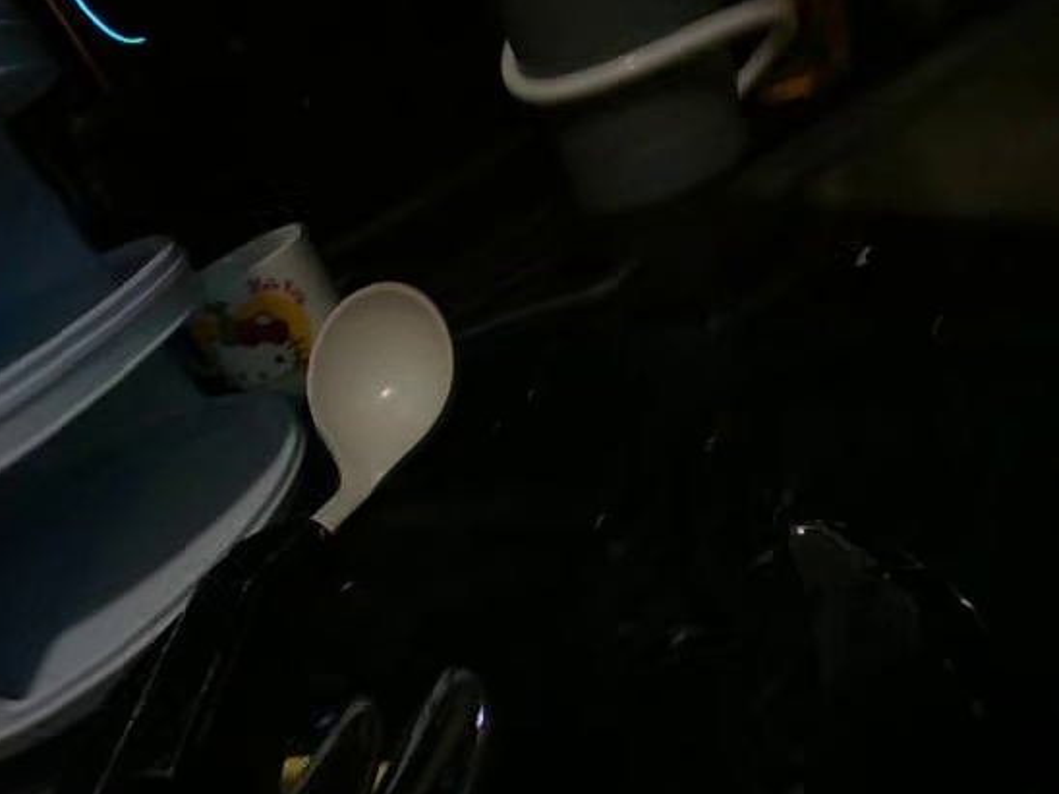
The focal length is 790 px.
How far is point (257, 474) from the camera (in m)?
0.358
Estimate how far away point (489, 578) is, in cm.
26.3
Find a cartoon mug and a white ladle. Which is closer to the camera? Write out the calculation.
Cartoon mug: pixel (265, 315), depth ≈ 41.4 cm
White ladle: pixel (375, 375), depth ≈ 34.1 cm
Comparison: 34.1 < 41.4
Answer: white ladle
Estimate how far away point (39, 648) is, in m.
0.311
